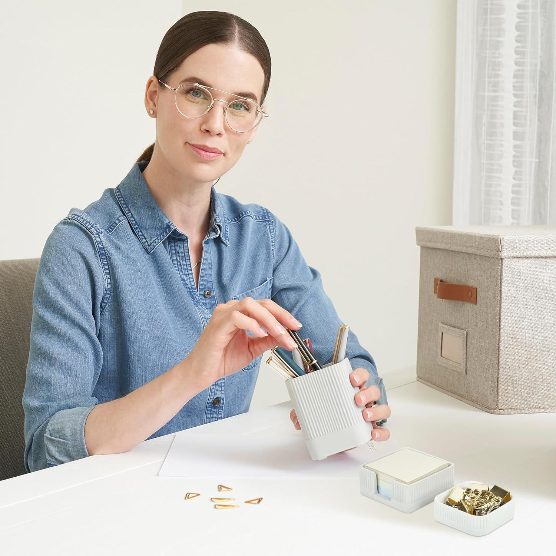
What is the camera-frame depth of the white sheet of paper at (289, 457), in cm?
70.9
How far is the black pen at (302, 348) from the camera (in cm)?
68.9
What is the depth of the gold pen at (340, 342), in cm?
68.5
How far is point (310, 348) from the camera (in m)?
0.709
